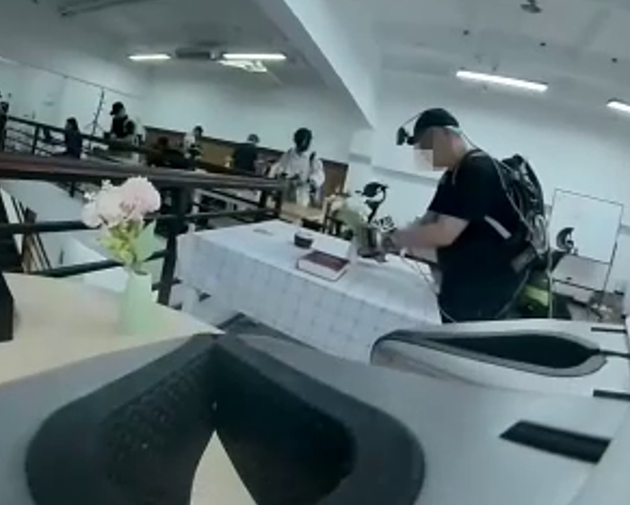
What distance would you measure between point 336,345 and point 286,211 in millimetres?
1824

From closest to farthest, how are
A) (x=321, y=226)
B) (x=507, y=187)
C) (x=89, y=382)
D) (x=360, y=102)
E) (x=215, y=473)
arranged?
(x=89, y=382) → (x=215, y=473) → (x=507, y=187) → (x=321, y=226) → (x=360, y=102)

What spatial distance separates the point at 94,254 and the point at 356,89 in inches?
144.94

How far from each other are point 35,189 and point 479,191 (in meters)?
5.022

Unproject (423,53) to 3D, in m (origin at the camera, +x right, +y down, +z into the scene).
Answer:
(1.709, -2.711, 4.254)

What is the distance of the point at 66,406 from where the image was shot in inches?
2.13

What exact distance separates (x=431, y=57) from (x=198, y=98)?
3.910 m

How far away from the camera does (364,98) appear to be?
4122mm

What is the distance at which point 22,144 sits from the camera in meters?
3.583

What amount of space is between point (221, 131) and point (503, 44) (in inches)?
178.37

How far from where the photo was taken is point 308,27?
2003 millimetres

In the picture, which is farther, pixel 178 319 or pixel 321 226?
pixel 321 226

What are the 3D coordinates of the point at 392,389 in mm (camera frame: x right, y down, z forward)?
(18, 30, 76)

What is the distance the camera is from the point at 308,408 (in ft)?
0.247

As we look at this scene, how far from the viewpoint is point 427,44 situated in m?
4.221

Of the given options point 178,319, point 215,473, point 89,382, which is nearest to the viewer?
point 89,382

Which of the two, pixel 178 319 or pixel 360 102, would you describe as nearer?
pixel 178 319

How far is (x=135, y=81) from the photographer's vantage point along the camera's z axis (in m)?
4.595

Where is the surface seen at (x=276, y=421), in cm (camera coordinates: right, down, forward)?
(-0.8, 4.4, 8.4)

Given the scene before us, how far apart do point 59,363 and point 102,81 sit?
5.944 meters

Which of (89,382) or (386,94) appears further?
(386,94)

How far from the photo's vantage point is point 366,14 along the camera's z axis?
3397 mm

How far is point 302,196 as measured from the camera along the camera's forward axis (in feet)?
10.619
